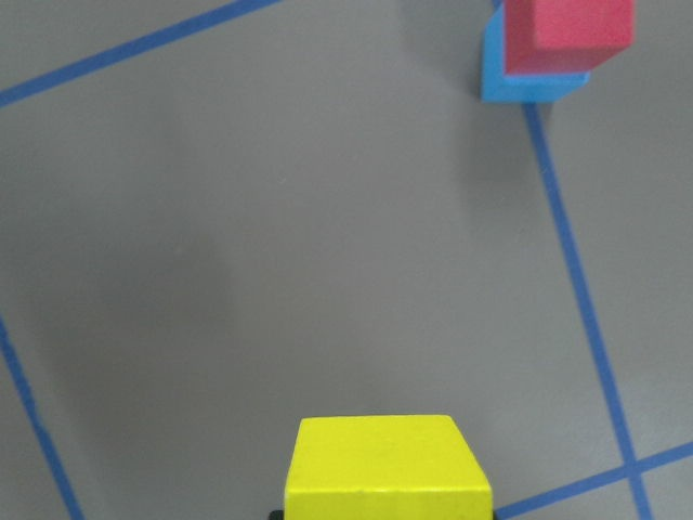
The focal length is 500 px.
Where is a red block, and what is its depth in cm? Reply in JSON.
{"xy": [554, 37], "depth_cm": 25.3}
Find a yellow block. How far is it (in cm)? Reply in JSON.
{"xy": [376, 466], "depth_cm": 14.0}
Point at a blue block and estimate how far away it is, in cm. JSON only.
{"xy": [501, 87], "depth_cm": 31.6}
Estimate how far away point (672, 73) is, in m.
0.343
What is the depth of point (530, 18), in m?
0.259
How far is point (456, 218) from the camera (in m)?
0.353
